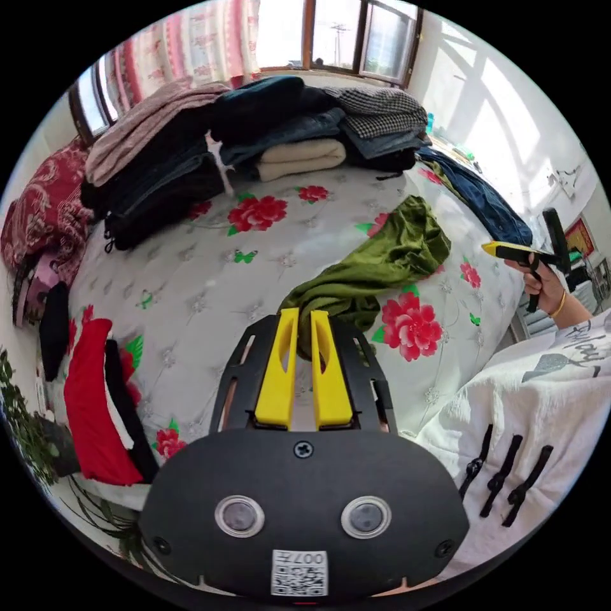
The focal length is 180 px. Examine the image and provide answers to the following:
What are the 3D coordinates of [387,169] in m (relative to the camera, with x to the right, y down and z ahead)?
(0.261, -0.457, 0.435)

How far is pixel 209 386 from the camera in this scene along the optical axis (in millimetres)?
236

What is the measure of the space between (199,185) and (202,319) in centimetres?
35.2

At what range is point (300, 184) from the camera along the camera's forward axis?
15.53 inches

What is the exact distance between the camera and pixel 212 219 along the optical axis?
35.1 cm

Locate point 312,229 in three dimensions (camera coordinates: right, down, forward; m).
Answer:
(0.011, -0.164, 0.339)

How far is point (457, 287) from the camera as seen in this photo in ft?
0.994

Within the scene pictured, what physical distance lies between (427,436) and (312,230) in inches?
17.12

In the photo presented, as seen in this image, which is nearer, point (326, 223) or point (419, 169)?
point (326, 223)

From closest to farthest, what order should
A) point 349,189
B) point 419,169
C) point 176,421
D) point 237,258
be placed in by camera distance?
1. point 176,421
2. point 237,258
3. point 349,189
4. point 419,169

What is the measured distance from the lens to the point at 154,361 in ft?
0.799

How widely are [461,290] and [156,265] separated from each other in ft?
2.216

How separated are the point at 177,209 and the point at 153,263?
0.509 feet

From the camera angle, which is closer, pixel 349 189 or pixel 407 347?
pixel 407 347

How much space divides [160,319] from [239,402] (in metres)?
0.322

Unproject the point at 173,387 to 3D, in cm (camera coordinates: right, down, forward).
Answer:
(-22.0, 12.6, 23.1)

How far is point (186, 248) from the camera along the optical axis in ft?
1.061

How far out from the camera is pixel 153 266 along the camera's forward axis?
30.9 cm

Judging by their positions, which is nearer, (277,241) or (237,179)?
(277,241)

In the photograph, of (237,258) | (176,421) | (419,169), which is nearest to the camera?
(176,421)

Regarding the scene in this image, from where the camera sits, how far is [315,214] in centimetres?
35.5

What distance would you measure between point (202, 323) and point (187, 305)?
53 millimetres

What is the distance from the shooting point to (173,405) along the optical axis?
221mm
